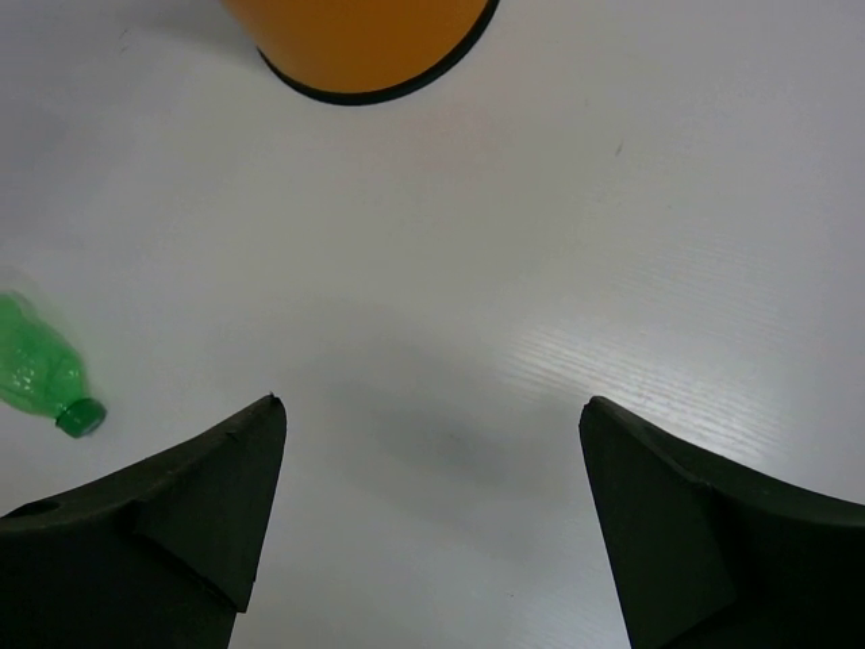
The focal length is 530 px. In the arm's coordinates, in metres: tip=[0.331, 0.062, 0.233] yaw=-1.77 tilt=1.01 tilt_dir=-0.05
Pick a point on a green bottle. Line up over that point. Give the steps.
Green bottle: at (43, 379)
Spot straight below the gripper: (512, 407)
Offset right in the picture ≈ -0.387 m
Offset up in the picture ≈ 0.025 m
Picture right, in the arm's axes = (cos(yaw), sin(yaw)) = (cos(-1.77), sin(-1.77)) = (-0.198, -0.980)
Picture up, in the arm's axes = (-sin(yaw), cos(yaw)) = (0.980, -0.198)
Move = offset right × picture right + offset up × picture up = -0.387 × (-0.198, -0.980) + 0.025 × (0.980, -0.198) = (0.101, 0.374) m
Target = tip + move = (0.331, 0.062) + (0.101, 0.374) = (0.432, 0.436) m
Distance to move = √(0.101² + 0.374²) = 0.387 m
Already lined up (within 0.02 m)? 0.387 ≥ 0.02, so no
